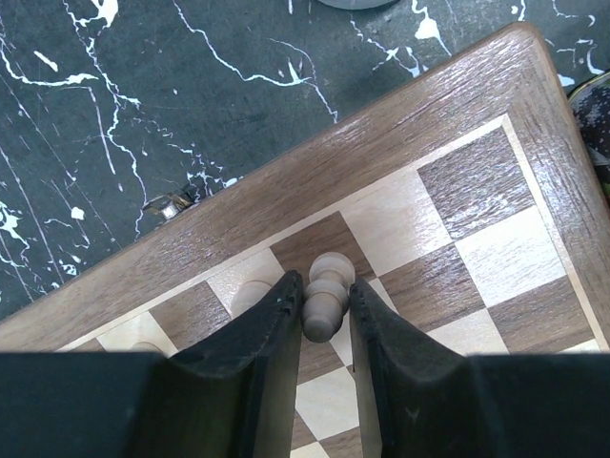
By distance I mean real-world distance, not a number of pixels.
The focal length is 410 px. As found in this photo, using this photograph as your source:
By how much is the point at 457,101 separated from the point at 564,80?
0.050m

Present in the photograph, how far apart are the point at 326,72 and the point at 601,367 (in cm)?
14.6

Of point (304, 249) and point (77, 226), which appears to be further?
point (77, 226)

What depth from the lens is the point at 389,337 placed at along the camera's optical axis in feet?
0.282

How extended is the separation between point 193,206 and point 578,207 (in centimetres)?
13.9

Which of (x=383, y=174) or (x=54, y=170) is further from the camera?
(x=54, y=170)

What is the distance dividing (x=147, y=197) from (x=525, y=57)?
156 millimetres

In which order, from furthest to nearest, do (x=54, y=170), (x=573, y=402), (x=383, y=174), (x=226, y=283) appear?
(x=54, y=170), (x=226, y=283), (x=383, y=174), (x=573, y=402)

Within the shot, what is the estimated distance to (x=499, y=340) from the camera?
0.154m

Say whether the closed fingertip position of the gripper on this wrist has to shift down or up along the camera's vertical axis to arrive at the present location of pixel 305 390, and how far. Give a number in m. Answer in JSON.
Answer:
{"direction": "down", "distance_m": 0.050}

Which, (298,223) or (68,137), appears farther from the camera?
(68,137)

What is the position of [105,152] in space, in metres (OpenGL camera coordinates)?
(-0.086, 0.033, -0.182)

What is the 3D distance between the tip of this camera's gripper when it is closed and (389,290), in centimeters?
2.6

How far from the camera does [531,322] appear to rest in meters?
0.150

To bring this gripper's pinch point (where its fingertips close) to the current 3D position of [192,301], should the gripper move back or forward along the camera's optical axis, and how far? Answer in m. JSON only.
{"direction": "forward", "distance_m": 0.021}

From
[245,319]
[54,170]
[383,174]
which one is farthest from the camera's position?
[54,170]

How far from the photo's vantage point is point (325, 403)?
176 millimetres

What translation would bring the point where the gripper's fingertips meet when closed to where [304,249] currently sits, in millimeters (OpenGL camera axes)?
(-7, 11, -6)

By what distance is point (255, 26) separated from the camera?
15.6 centimetres

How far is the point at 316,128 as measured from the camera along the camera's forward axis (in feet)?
0.541

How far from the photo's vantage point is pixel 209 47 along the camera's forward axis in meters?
0.162

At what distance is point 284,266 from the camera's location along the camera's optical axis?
0.159 meters

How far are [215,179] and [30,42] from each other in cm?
9.1

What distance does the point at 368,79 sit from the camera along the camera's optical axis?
0.156m

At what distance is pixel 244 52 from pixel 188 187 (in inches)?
2.39

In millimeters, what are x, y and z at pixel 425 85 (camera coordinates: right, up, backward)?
(39, 46, -131)

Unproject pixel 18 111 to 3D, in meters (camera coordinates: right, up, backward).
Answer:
(-0.122, 0.050, -0.183)
